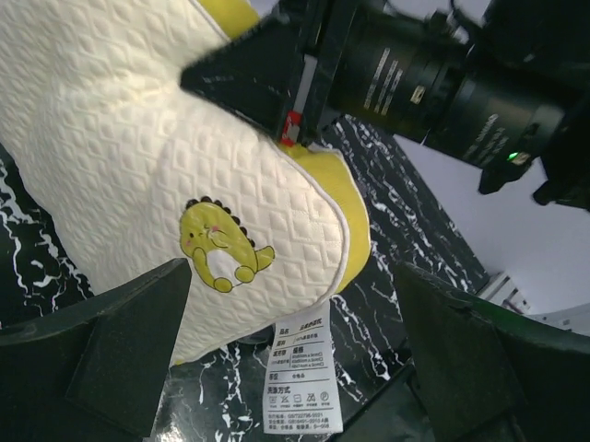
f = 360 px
Range to pixel (191, 402) in centimeters? Tell me briefly.
Maybe 37.6 centimeters.
Please tell me the depth of pixel (530, 79) as seen from the camera. Give it in centimeters. Tell me briefly.
Looks like 16.2 centimeters.
Estimate the camera's range to pixel (391, 382). Give it in centimeters. Answer in a sentence.
The depth is 50.5 centimeters.
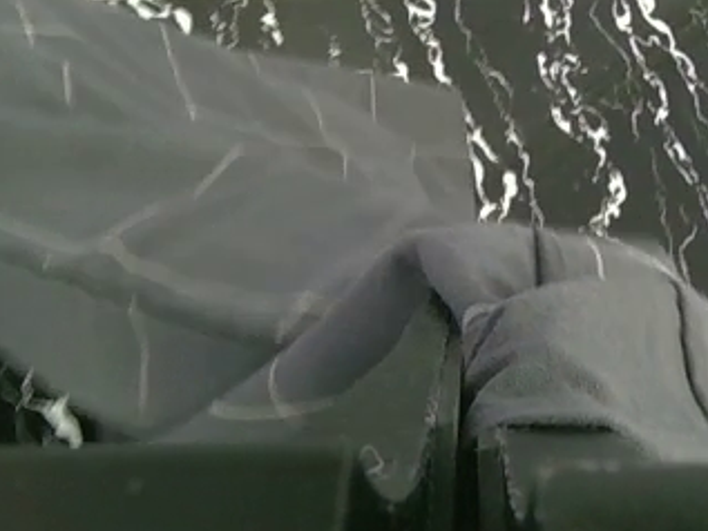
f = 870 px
Range to pixel (202, 21) in centimeters? Tell me briefly.
Maybe 64.1 centimeters.
Please tell me the depth of pixel (398, 90) as seen from the camera. Give it in centimeters. Tell me briefly.
Looks like 67.4 centimeters.
Estimate the camera's range to pixel (639, 155). Give it in centimeters. Answer in a sentence.
The depth is 74.4 centimeters.
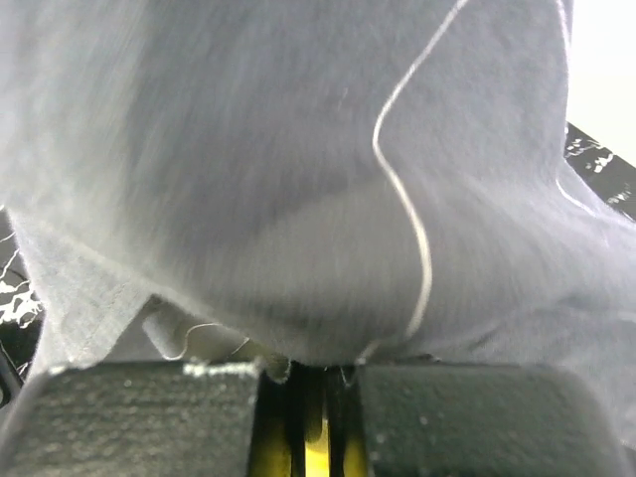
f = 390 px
Range to pixel (595, 94) in centimeters? Tell me briefly.
Maybe 51.0 centimeters.
Please tell me the depth of pixel (8, 355) as seen from the camera. Give it in centimeters. Tell me briefly.
Looks like 40.2 centimeters.
Estimate the camera's range to pixel (586, 107). Give it in centimeters. Answer in a sentence.
The depth is 52.8 centimeters.
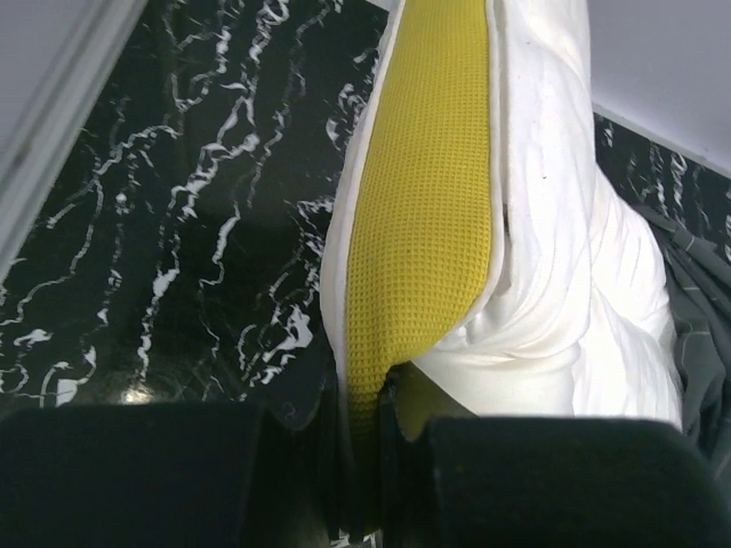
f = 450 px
Range to pixel (160, 118) in centimeters? Tell me briefly.
Maybe 41.8 centimeters.
Please tell me the depth of pixel (49, 228) as seen from the camera. Give it in centimeters. Tell me briefly.
Looks like 36.5 centimeters.
Estimate the camera's range to pixel (6, 354). Give it in centimeters. Answer in a sentence.
The depth is 33.4 centimeters.
